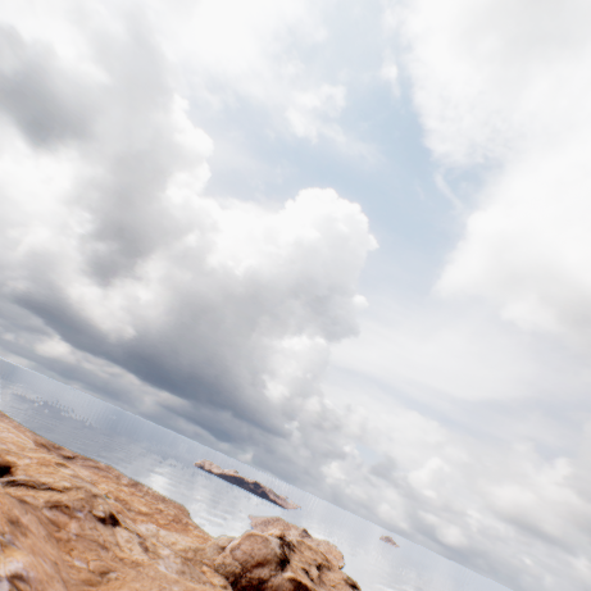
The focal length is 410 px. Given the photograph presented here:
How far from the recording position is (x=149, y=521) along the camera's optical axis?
45463 mm

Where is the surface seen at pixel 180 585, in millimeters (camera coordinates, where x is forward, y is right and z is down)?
(26685, -7783, 19557)

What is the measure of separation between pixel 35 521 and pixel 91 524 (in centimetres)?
590

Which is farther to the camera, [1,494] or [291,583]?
[291,583]

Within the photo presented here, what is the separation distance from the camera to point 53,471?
3063 cm

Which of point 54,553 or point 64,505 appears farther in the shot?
point 64,505

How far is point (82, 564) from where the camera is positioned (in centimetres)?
2352

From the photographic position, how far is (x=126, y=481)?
52.6 meters

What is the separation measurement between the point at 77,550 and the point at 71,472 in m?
9.89

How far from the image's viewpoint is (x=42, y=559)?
64.9ft

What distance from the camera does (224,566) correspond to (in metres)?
40.4

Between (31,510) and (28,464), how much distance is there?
346 inches

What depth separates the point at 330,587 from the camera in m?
46.4

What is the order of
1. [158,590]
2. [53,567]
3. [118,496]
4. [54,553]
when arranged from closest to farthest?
[53,567] → [54,553] → [158,590] → [118,496]

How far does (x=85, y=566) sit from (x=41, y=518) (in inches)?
151

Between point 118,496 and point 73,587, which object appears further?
point 118,496

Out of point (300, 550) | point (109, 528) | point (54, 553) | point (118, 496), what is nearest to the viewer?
point (54, 553)

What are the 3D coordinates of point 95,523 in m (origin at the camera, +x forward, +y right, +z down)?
(27.75, -13.97, 16.03)

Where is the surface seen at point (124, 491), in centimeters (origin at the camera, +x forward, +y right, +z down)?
(4946, -2116, 2449)

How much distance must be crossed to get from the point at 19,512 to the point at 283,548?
2992 centimetres

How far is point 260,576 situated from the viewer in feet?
129

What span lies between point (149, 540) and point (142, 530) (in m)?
11.6

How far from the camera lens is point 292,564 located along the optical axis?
41907 mm
